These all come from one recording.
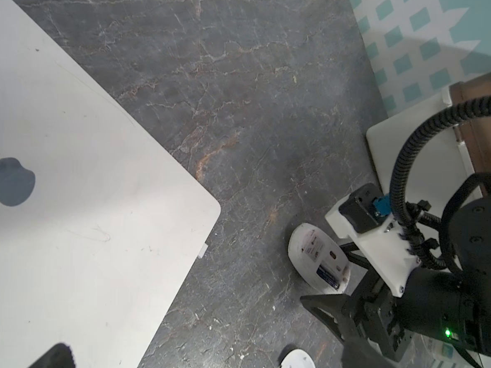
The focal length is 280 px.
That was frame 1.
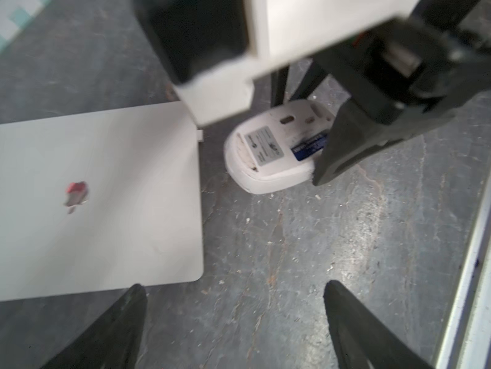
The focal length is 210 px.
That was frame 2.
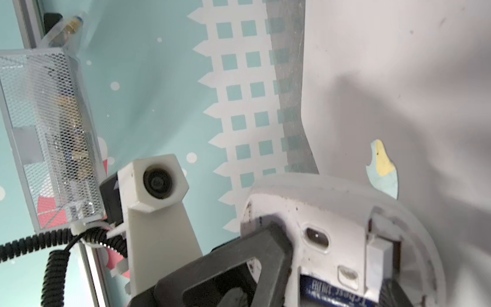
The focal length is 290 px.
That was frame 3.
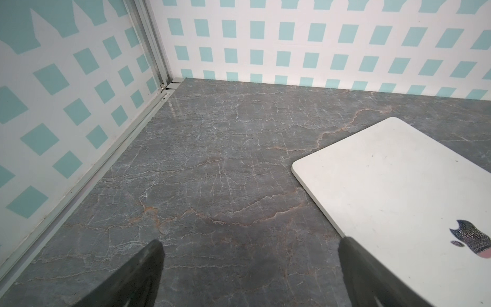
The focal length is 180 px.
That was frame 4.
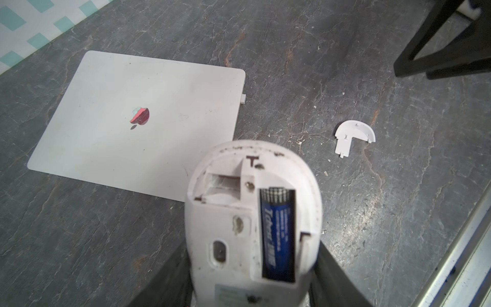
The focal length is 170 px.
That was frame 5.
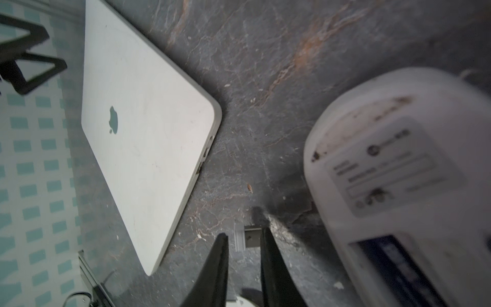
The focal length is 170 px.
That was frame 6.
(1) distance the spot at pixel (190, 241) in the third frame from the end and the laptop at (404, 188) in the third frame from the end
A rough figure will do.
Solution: Around 25 centimeters.
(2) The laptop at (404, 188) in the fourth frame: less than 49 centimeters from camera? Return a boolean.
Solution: True
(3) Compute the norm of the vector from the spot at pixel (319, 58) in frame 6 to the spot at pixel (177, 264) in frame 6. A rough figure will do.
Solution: About 22 centimeters.
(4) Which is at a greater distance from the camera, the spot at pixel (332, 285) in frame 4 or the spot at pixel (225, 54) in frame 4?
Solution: The spot at pixel (225, 54) in frame 4 is further away.
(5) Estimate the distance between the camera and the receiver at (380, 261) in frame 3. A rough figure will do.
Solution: It's roughly 9 centimeters from the lens.
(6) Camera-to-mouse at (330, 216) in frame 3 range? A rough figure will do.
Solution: Approximately 11 centimeters.
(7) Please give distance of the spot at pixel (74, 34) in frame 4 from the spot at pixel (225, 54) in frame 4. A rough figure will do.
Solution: About 26 centimeters, straight-line.
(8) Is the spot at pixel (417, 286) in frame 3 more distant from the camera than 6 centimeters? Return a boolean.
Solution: True
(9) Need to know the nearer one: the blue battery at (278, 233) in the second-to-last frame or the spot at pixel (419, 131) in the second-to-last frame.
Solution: The blue battery at (278, 233) in the second-to-last frame, I think.
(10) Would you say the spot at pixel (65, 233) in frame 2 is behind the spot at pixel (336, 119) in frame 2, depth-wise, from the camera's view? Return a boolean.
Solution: True
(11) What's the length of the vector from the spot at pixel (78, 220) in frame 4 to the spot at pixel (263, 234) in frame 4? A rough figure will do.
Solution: roughly 21 centimeters
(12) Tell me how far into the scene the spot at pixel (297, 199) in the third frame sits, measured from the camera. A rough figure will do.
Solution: Its depth is about 12 centimeters.
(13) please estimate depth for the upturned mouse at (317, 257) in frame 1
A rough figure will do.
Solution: The upturned mouse at (317, 257) in frame 1 sits about 36 centimeters away.
